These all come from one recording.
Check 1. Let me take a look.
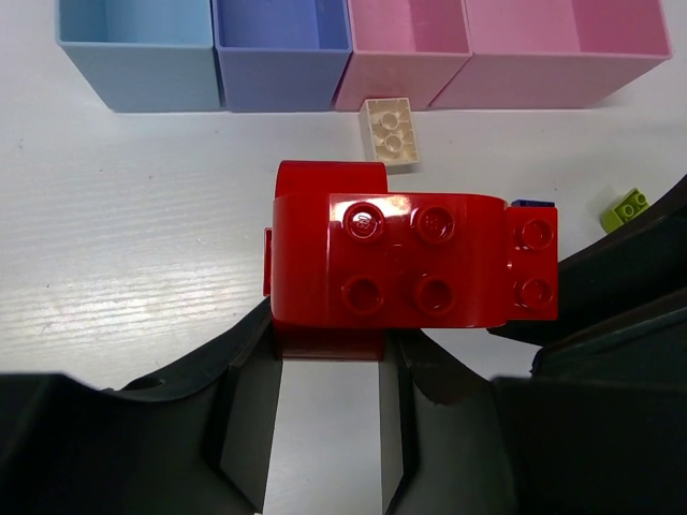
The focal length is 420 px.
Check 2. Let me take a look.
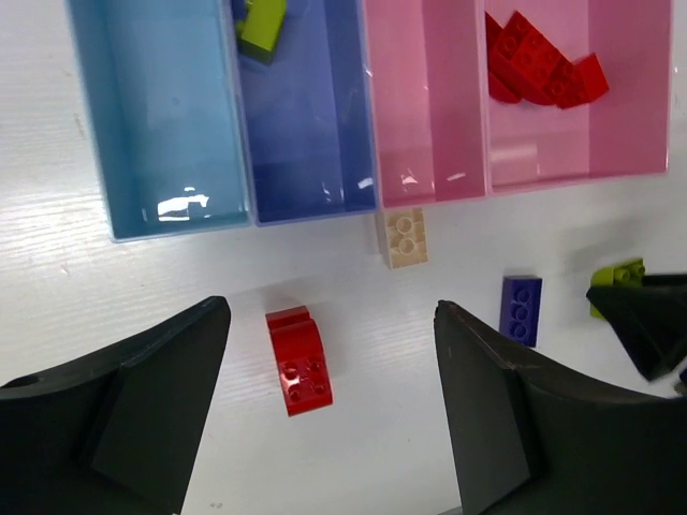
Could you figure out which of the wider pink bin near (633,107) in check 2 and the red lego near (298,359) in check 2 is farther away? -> the wider pink bin
